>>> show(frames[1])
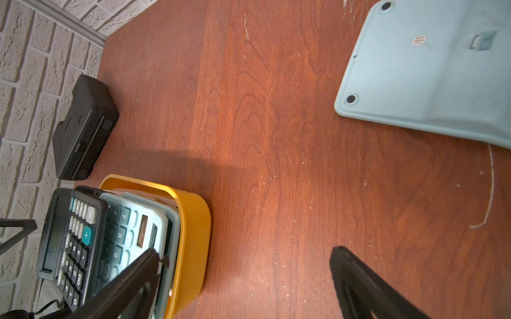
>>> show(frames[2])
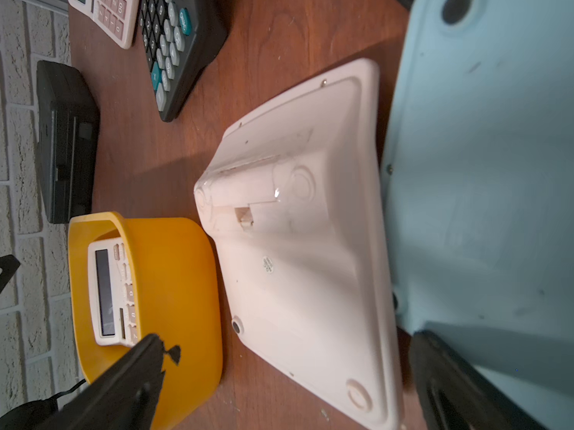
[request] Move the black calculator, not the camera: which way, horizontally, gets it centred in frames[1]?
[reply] right
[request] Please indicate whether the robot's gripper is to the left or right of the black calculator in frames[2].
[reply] right
